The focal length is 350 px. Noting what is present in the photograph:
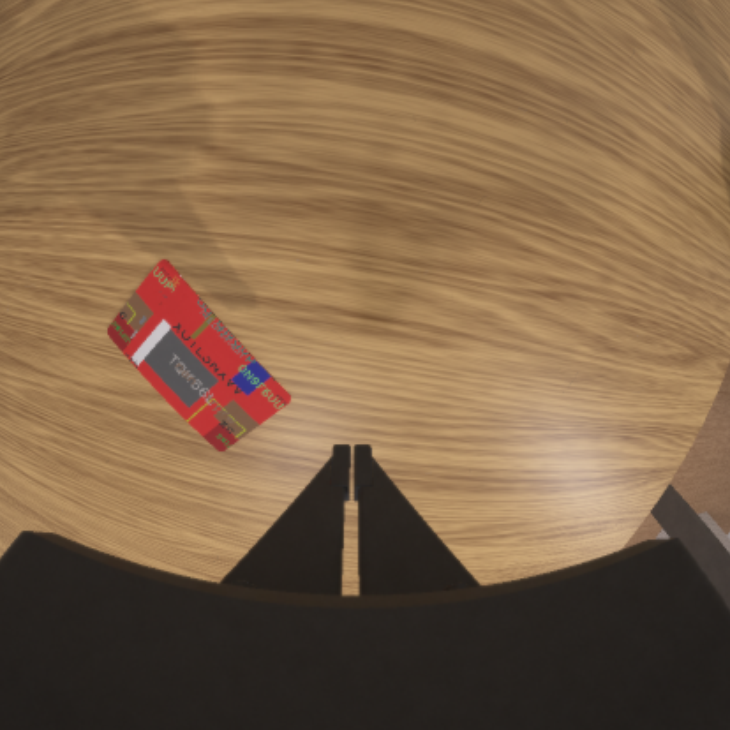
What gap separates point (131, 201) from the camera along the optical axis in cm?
11.7

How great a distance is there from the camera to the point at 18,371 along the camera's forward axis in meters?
0.149

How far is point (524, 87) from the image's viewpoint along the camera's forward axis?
4.07 inches

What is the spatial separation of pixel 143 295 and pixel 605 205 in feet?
0.706

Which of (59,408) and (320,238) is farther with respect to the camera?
(59,408)

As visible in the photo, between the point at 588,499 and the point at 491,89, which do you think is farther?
the point at 588,499

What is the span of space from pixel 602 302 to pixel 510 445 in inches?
3.39

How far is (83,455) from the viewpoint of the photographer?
17.4 cm

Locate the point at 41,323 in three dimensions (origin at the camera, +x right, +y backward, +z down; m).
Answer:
(-0.181, -0.137, -0.018)

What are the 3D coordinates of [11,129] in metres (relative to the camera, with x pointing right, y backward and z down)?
(-0.197, -0.090, -0.125)

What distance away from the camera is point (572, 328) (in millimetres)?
148

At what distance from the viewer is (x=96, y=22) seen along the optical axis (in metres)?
0.074

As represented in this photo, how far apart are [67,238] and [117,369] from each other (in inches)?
2.84

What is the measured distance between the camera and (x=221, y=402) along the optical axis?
156mm

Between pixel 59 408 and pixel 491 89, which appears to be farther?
pixel 59 408

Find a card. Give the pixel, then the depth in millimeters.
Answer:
(194, 360), 147 millimeters

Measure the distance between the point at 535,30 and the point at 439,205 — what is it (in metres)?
0.100

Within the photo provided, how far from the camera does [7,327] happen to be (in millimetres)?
137
